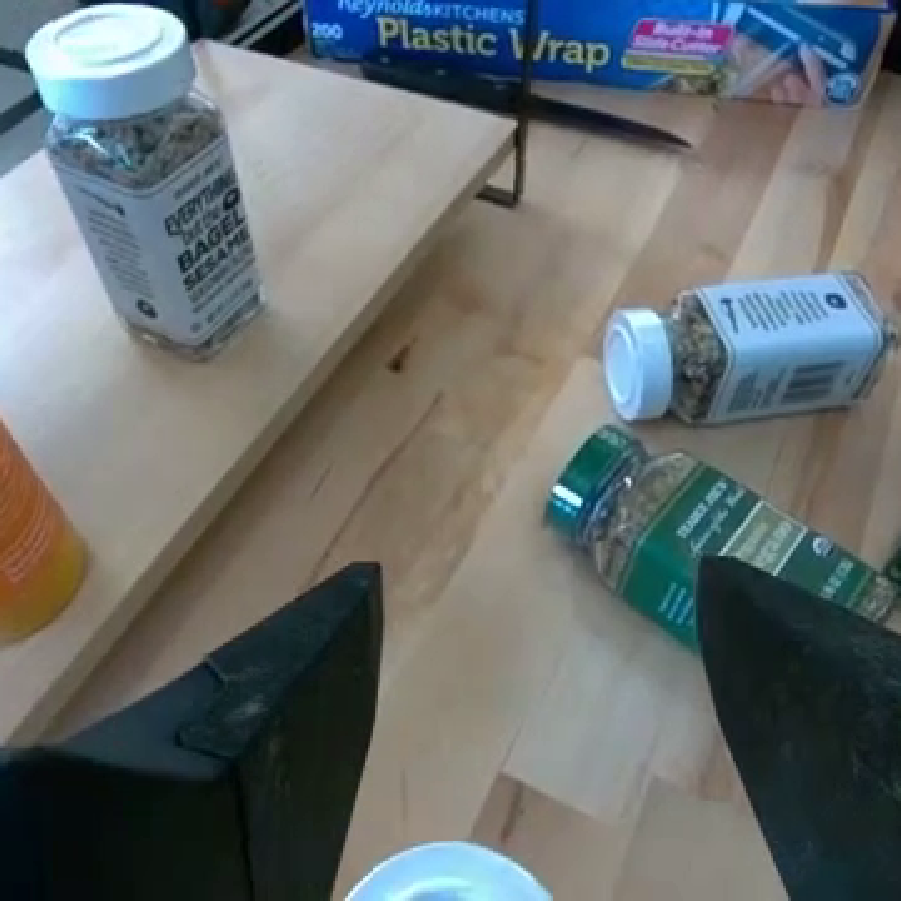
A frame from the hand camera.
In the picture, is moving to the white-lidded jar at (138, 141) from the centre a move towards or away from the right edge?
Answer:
Away from
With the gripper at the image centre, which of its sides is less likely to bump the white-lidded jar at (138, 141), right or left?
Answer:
Right
